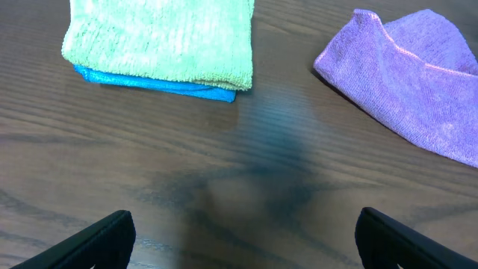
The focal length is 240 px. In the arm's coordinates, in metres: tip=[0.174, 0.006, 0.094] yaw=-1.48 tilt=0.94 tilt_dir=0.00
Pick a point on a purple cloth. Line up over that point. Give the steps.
Purple cloth: at (400, 66)
Where the gripper would land: (221, 240)
Offset right in the image ≈ 0.178 m
Offset up in the image ≈ 0.169 m
Image right, in the arm's axes = (cos(yaw), sin(yaw)) = (cos(-1.48), sin(-1.48)) = (0.091, -0.996)
Image up, in the arm's axes = (-sin(yaw), cos(yaw)) = (0.996, 0.091)
Move = offset right × image right + offset up × image up = 0.178 × (0.091, -0.996) + 0.169 × (0.996, 0.091) = (0.185, -0.162) m
Target = tip + move = (0.174, 0.006) + (0.185, -0.162) = (0.359, -0.156) m
Distance to move = √(0.185² + (-0.162)²) = 0.246 m
Lined up already (within 0.02 m)? 0.246 ≥ 0.02, so no
